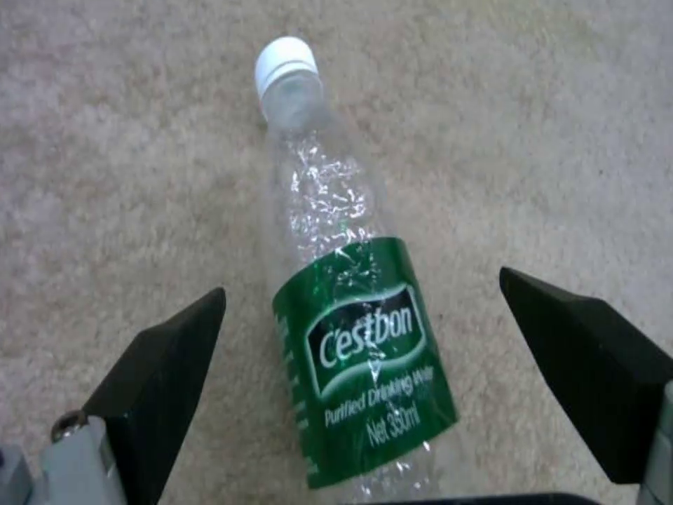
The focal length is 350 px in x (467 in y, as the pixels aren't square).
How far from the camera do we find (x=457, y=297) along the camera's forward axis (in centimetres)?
19.2

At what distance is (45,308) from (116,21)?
115 mm

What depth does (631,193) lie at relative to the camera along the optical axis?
265 mm

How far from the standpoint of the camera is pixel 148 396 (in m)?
0.077

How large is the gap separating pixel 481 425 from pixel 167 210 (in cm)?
17.4

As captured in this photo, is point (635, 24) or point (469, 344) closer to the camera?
point (469, 344)

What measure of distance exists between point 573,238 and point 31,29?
0.322 metres

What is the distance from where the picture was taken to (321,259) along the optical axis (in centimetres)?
12.2

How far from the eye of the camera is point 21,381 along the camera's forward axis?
0.127m

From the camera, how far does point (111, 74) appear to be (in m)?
0.170

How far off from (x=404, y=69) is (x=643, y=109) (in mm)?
238

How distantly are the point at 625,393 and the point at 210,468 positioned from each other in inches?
5.34

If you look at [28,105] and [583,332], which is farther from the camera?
[28,105]

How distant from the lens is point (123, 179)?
158mm

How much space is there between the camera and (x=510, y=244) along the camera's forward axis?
8.45 inches

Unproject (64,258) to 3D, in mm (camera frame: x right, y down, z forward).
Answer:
(-112, 3, 142)

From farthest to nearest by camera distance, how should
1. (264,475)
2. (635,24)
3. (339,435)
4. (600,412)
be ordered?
(635,24), (264,475), (339,435), (600,412)

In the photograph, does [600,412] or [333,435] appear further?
[333,435]

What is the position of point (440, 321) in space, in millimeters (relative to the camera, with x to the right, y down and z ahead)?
(56, 29, 185)

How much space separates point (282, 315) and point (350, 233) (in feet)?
0.109

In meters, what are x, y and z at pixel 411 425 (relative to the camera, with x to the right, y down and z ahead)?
(0.023, 0.040, 0.105)

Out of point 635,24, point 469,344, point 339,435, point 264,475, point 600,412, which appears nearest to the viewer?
point 600,412

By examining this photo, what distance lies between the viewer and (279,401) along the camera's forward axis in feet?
0.496
